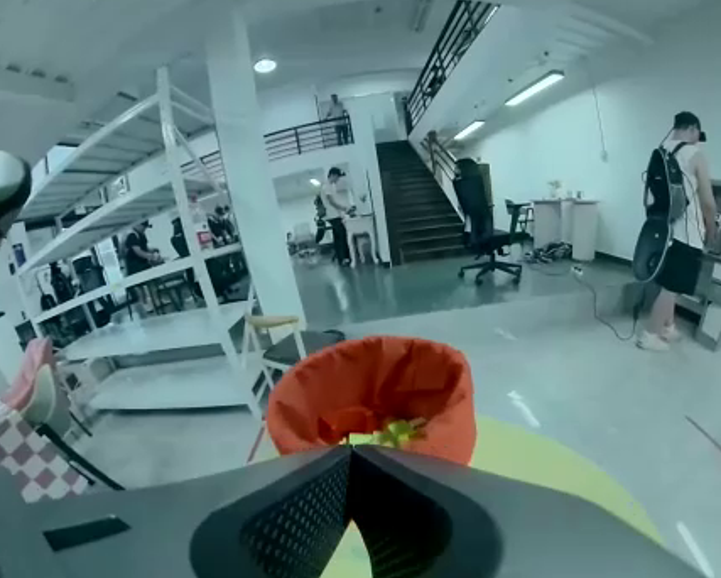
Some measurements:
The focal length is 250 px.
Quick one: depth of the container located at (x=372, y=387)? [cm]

Around 27.9cm

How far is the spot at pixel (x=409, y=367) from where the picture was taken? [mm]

Around 263mm

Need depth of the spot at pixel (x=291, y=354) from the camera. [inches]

Around 47.7in

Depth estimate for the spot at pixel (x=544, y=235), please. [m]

Around 2.854m

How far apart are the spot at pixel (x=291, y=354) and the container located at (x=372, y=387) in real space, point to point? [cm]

Around 102.0cm

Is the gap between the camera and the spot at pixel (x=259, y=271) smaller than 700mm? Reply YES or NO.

NO

